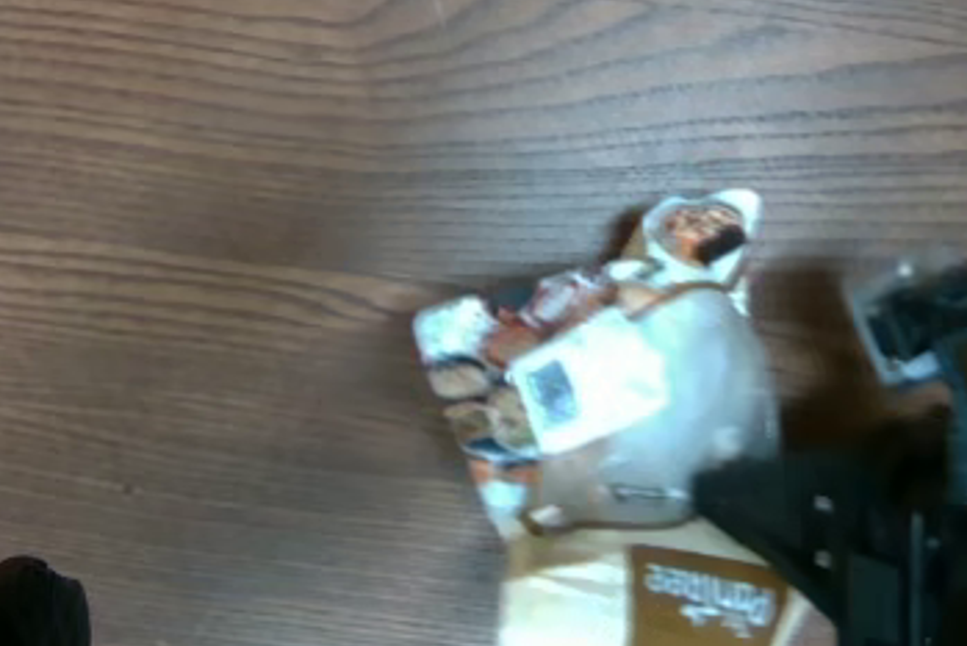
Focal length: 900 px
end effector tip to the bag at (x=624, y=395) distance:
9.5 inches
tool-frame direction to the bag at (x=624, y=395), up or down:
down
